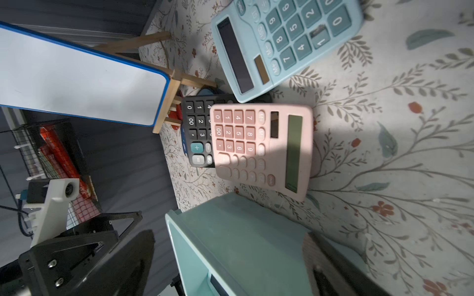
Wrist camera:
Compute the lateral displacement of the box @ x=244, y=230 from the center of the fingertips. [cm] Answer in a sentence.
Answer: The lateral move that lines the hand up with the box is 2.0 centimeters to the right.
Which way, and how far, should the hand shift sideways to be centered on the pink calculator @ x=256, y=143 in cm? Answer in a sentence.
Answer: The lateral offset of the pink calculator @ x=256, y=143 from the gripper fingertips is 3.7 centimeters to the right.
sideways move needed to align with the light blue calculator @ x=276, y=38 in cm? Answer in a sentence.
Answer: Centering the tool tip on the light blue calculator @ x=276, y=38 calls for a sideways translation of 5.1 centimeters to the right.
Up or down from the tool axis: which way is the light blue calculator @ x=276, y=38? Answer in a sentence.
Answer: For pointing at the light blue calculator @ x=276, y=38, the required vertical shift in the gripper frame is up.
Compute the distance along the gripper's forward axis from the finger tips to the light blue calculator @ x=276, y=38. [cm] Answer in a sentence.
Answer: The approach-axis offset between the TCP and the light blue calculator @ x=276, y=38 is 15.5 centimeters.
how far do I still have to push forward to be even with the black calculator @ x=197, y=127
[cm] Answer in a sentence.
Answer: The gripper's remaining advance to be level with the black calculator @ x=197, y=127 is 20.0 centimeters.
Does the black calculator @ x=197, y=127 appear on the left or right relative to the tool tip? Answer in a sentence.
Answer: Compared with the jaws, the black calculator @ x=197, y=127 is off to the left.
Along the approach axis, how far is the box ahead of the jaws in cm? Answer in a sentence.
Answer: Looking down the gripper's axis, the fingertips are behind the box by 10.5 centimeters.
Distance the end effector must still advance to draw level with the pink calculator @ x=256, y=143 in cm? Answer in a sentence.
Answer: The forward offset of the pink calculator @ x=256, y=143 from the gripper's fingertips along the tool axis is 15.4 centimeters.
